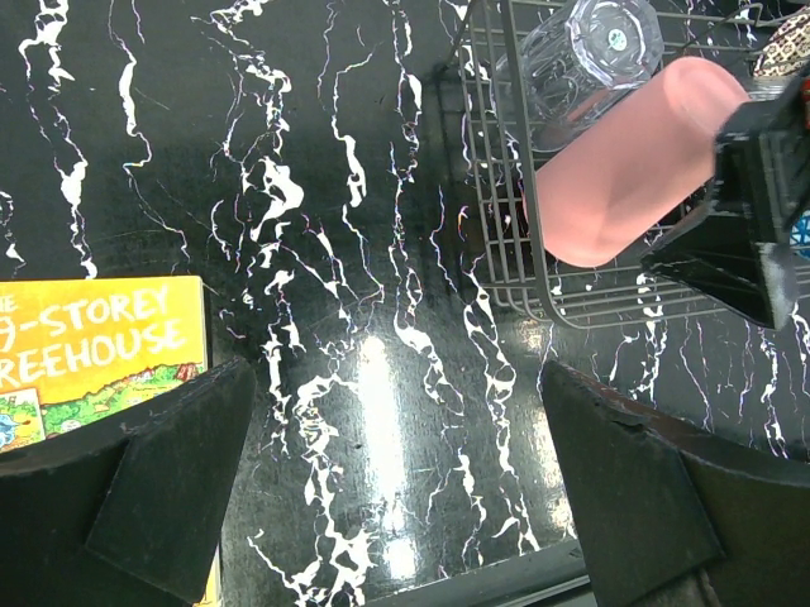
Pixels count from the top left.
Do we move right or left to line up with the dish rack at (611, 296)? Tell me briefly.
The lateral correction needed for the dish rack at (611, 296) is to the right.
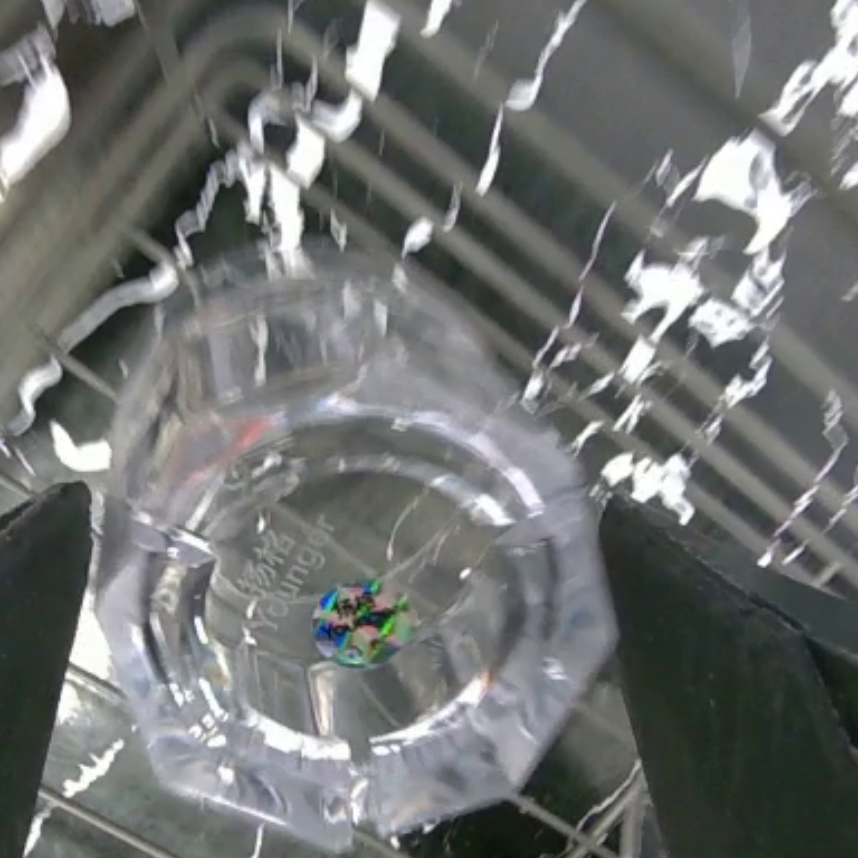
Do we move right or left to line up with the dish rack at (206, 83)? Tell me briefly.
The lateral correction needed for the dish rack at (206, 83) is to the left.
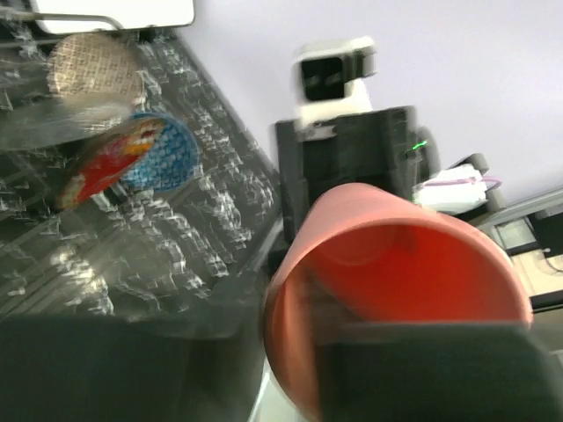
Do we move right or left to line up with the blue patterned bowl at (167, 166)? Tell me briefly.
The lateral correction needed for the blue patterned bowl at (167, 166) is to the left.
